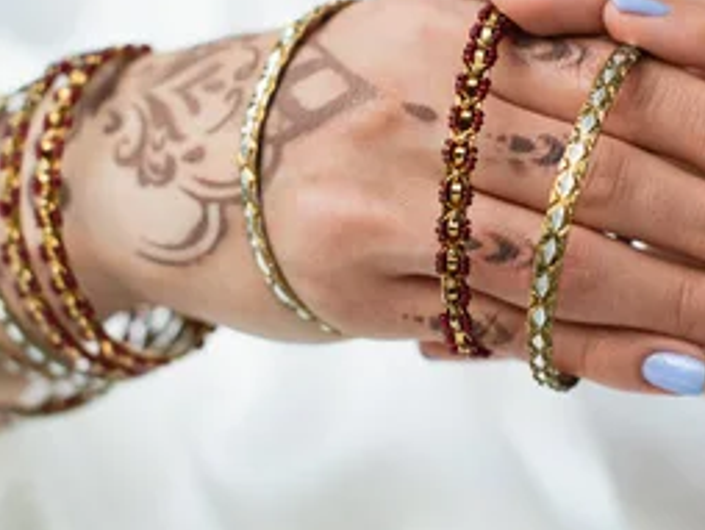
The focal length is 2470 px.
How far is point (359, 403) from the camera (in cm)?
61.0
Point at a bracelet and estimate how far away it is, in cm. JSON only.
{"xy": [464, 181], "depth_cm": 47.7}
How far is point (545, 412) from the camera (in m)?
0.597
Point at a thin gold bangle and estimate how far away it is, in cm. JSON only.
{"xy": [564, 220], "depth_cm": 46.9}
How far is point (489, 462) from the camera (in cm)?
59.4
